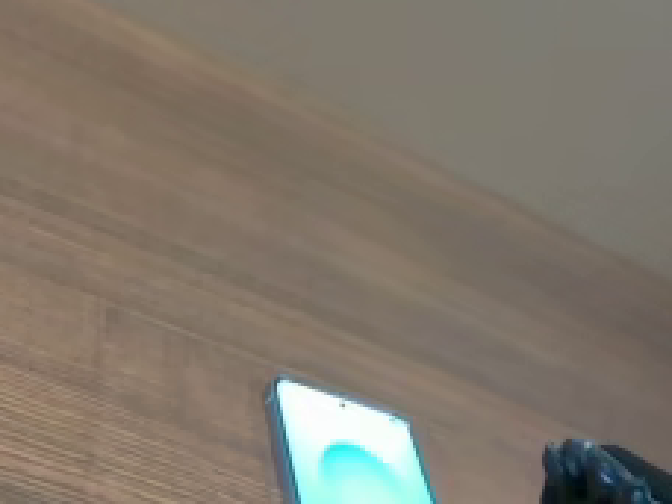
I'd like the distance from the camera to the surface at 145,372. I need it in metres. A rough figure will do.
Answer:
0.37m
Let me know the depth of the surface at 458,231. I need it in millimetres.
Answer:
654mm
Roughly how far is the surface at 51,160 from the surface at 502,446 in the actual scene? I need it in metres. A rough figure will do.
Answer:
0.25m
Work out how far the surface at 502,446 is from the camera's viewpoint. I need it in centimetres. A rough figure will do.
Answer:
49cm
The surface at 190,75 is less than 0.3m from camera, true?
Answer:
no
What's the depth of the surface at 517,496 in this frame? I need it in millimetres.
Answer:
469mm
